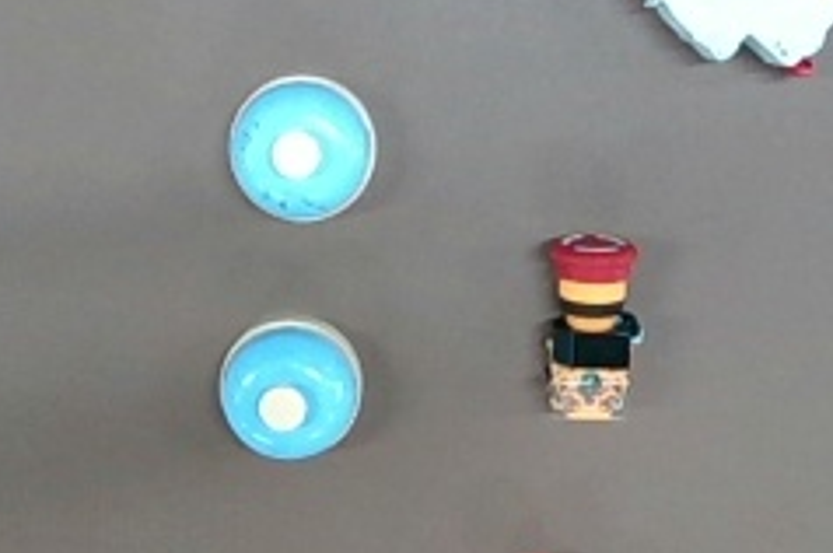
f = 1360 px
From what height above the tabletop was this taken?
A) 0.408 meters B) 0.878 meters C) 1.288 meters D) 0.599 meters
D
